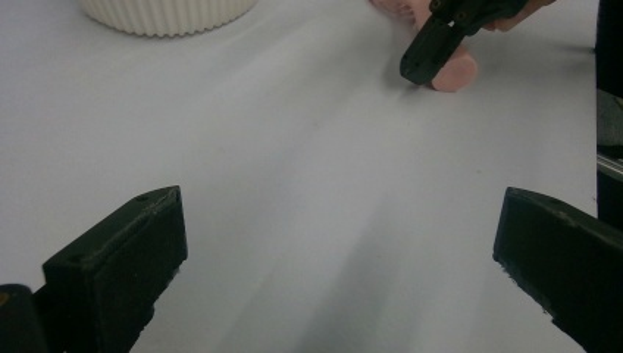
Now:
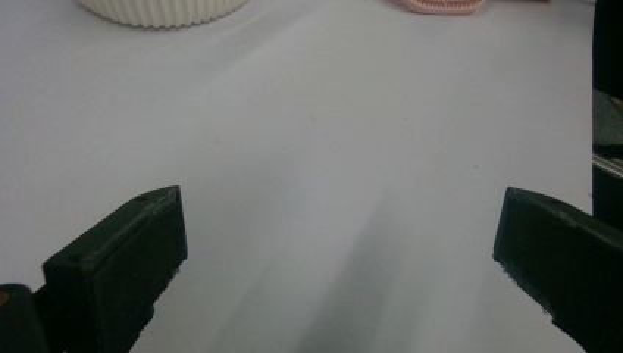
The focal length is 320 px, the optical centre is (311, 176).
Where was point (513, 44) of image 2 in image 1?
[515, 48]
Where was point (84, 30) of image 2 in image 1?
[89, 39]
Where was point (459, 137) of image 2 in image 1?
[461, 142]
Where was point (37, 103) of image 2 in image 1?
[44, 113]
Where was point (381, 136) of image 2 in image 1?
[383, 141]
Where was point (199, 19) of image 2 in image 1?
[202, 27]
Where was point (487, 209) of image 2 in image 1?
[490, 214]
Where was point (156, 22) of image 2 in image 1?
[160, 31]
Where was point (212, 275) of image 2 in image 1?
[216, 283]
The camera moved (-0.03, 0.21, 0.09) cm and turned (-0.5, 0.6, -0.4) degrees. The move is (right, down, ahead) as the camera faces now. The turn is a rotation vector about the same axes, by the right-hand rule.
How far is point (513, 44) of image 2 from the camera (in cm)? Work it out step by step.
Same point in image 1: (515, 48)
Lens distortion: small
With the camera's turn undone = (515, 48) rotated by (0.5, -0.6, 0.4) degrees = (512, 47)
Disparity in y = 47 - 44 = 3 px, too small to triangulate
Depth: about 29.6 cm
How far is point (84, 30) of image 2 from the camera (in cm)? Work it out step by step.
Same point in image 1: (89, 39)
Lens distortion: small
With the camera's turn undone = (89, 39) rotated by (0.5, -0.6, 0.4) degrees = (84, 33)
Disparity in y = 33 - 30 = 3 px, too small to triangulate
Depth: about 21.9 cm
